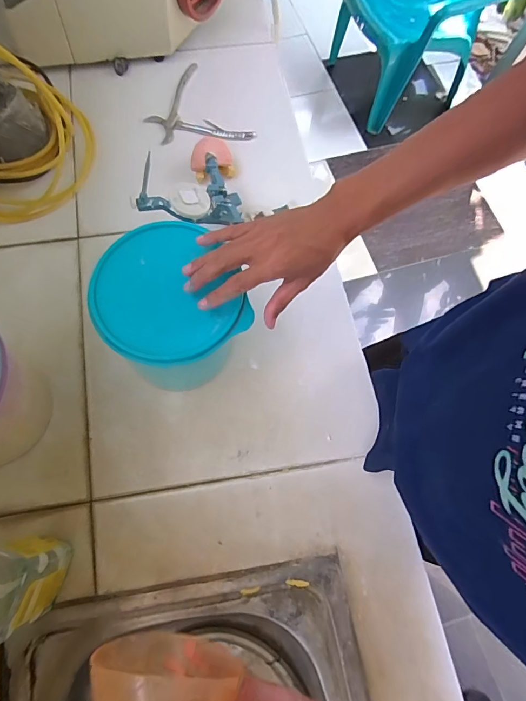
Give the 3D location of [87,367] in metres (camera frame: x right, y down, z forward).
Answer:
(-0.245, 0.026, 0.516)

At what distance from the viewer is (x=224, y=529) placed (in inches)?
18.53

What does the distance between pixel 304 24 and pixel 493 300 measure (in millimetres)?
2512

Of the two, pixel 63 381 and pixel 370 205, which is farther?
pixel 63 381

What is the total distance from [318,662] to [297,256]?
0.457 metres

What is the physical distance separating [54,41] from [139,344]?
2.065ft

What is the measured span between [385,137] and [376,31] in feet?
1.273

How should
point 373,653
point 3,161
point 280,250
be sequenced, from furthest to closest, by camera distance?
point 3,161, point 373,653, point 280,250

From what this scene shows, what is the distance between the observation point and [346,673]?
0.442 m

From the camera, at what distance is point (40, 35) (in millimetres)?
643

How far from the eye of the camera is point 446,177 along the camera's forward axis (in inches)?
15.15

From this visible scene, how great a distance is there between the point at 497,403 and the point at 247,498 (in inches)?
12.11

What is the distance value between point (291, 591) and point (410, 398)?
270mm

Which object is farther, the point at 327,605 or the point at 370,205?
the point at 327,605

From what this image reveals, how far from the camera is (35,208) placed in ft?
1.940

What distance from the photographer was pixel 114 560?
1.445 feet

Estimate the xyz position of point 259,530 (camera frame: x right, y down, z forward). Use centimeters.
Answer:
(-0.7, 22.6, 47.6)

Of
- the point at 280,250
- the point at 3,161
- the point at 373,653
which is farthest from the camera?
the point at 3,161

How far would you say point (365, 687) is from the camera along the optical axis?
0.430 meters

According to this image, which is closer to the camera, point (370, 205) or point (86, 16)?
point (370, 205)

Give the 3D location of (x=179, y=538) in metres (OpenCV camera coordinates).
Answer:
(-0.105, 0.232, 0.459)

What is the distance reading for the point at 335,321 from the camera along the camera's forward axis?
59.8 centimetres

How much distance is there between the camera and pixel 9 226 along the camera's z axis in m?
0.575
